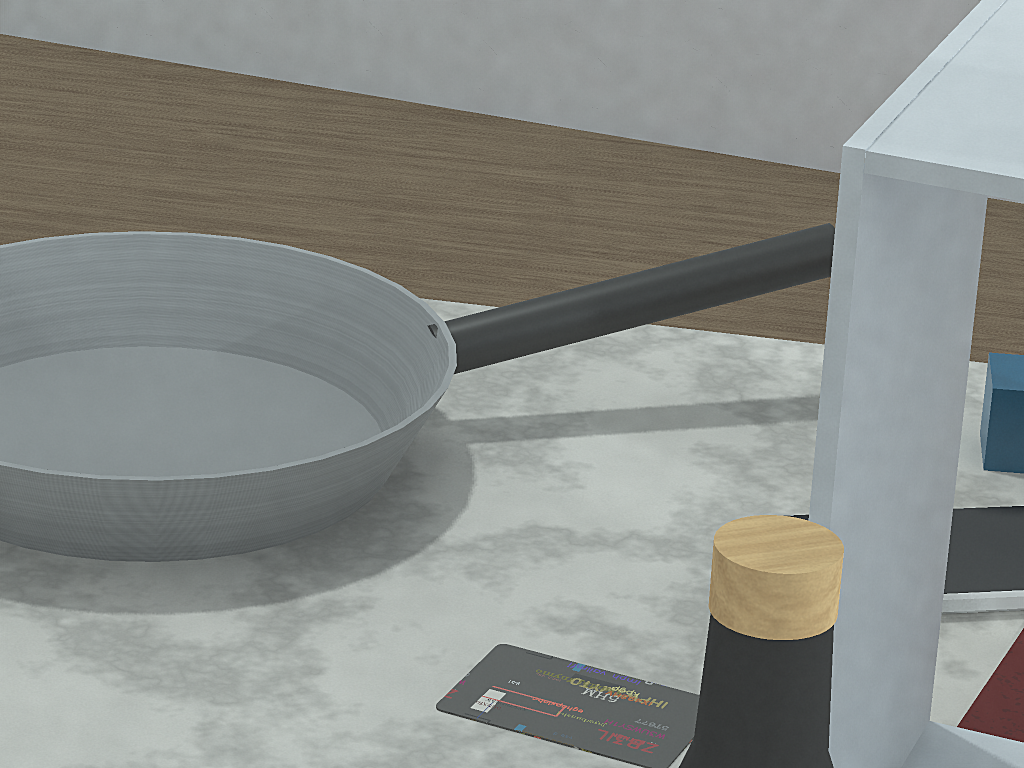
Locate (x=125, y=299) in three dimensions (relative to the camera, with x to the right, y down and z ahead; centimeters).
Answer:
(-16.2, -3.5, 144.4)

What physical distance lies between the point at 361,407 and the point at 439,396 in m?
0.092

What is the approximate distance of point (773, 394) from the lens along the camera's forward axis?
143.9 centimetres

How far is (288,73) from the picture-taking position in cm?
460.1

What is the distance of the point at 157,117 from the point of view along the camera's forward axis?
4455 mm

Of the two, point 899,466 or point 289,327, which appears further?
point 289,327

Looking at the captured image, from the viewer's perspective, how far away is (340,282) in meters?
1.427

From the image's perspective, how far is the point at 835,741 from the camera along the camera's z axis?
1.048 m

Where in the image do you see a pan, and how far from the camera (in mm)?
[263,379], 1419 mm

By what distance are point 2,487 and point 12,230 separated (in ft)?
9.392

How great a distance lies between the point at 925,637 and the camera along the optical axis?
3.760 feet

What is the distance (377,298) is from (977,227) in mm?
376

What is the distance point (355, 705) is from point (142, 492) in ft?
0.394

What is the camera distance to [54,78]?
15.005 feet

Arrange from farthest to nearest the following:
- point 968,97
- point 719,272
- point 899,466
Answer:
point 719,272 → point 899,466 → point 968,97

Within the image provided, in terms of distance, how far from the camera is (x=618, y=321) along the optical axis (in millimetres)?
1388

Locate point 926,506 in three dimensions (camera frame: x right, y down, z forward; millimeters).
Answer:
(133, 39, 1107)

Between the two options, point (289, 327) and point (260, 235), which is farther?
point (260, 235)
